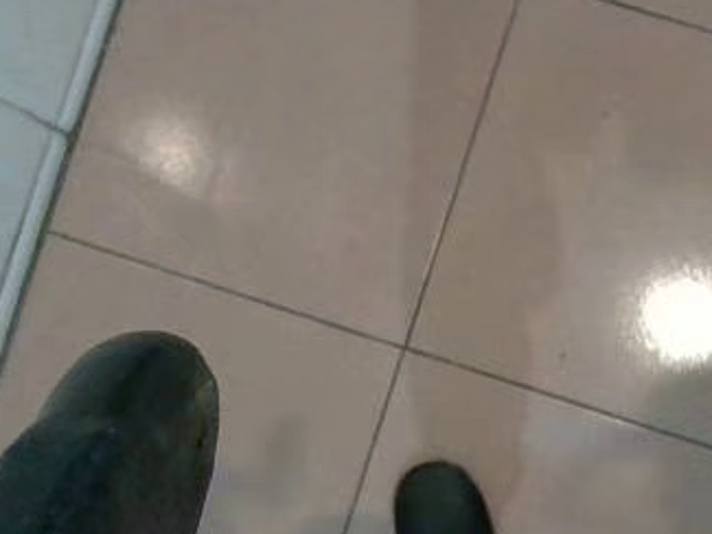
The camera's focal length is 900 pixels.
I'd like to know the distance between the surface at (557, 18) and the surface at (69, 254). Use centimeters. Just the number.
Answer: 40
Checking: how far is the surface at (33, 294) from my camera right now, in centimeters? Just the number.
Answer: 69
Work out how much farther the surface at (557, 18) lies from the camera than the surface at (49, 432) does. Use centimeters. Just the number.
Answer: 57
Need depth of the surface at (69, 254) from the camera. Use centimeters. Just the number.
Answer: 69
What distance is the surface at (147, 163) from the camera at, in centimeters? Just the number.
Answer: 69
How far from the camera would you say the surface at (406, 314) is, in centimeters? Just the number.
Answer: 65
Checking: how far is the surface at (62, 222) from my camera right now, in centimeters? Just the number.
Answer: 69
